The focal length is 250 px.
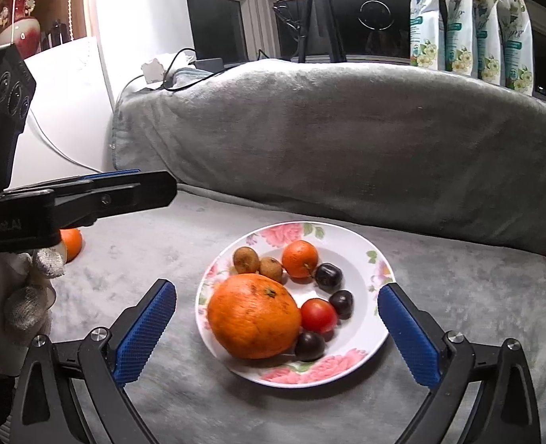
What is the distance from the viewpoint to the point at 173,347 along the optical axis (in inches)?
7.81

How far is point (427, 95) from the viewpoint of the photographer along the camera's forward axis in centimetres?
18.6

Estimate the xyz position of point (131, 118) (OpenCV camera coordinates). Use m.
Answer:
(-0.295, -0.212, 0.415)

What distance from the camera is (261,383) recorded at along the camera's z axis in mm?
142

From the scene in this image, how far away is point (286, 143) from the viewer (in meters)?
0.285

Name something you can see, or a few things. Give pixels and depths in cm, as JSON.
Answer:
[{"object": "red tomato", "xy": [318, 315], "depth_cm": 18.1}, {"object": "floral white plate", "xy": [369, 329], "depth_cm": 17.0}, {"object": "small mandarin", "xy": [300, 259], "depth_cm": 23.1}]

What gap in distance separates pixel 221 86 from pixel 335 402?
1.199 feet

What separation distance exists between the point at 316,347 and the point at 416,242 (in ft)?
0.603

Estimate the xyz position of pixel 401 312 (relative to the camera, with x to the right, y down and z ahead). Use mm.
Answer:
(52, 37, 86)

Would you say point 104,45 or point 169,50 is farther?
point 169,50

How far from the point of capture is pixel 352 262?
0.766ft

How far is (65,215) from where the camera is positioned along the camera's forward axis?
67 millimetres

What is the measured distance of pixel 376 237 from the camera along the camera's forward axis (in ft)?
0.917

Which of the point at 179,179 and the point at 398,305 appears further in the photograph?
the point at 179,179

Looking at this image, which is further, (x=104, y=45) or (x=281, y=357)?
(x=104, y=45)

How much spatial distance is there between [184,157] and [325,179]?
0.824ft

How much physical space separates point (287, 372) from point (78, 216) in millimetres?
161

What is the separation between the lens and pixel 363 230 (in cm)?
29.3
